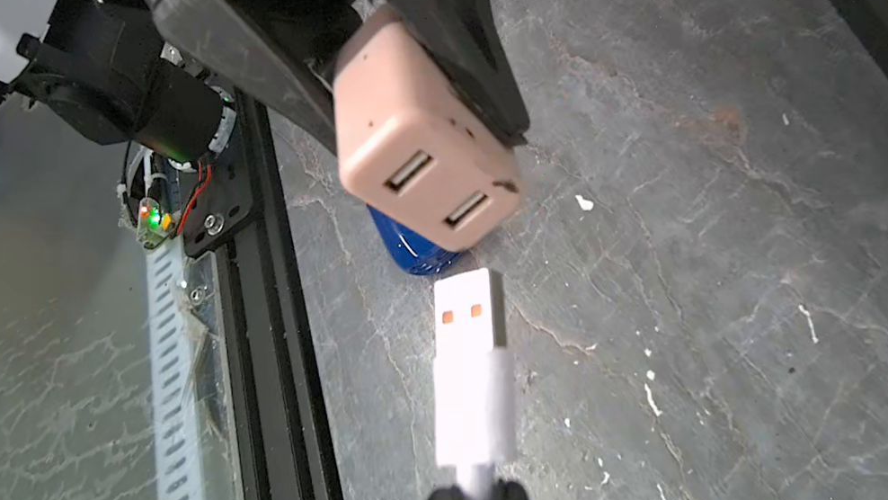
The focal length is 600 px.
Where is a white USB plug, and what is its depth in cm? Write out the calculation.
Position in the image: (470, 366)
Edges: (435, 400), (514, 399)
Size in the image = sqrt((514 - 435)**2 + (400 - 399)**2) = 79 px
True size ~ 1.3 cm
Depth = focal length * true size / size in the image = 600 * 1.3 / 79 = 9.9 cm
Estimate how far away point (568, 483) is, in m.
0.28
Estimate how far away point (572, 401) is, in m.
0.29
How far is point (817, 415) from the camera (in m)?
0.24
